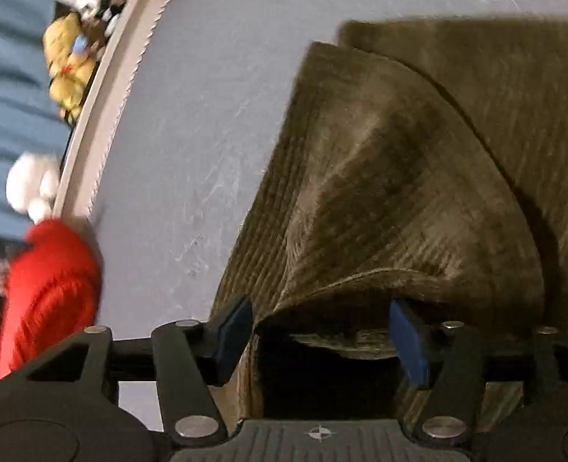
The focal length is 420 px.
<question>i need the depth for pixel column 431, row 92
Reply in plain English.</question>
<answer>It's 21.1 cm away.</answer>
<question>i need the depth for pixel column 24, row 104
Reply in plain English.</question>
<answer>It's 170.8 cm away.</answer>
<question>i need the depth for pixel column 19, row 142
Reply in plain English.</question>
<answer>It's 176.5 cm away.</answer>
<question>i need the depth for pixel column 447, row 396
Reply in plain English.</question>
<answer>It's 6.6 cm away.</answer>
